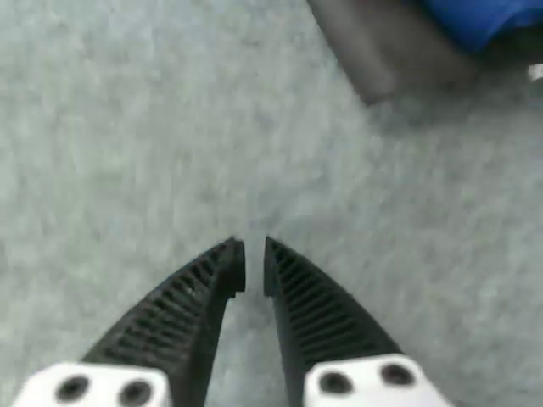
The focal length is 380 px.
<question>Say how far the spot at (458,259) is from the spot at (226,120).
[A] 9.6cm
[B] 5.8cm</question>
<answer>A</answer>
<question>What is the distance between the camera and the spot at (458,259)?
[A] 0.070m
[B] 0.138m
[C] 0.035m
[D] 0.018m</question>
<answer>B</answer>
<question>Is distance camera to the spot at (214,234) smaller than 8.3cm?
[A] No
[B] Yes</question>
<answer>A</answer>
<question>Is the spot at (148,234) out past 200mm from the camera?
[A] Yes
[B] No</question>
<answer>B</answer>
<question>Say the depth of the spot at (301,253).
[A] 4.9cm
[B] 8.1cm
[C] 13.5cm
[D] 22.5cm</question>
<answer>C</answer>
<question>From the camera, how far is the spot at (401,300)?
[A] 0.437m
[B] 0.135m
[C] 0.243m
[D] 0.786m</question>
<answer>B</answer>
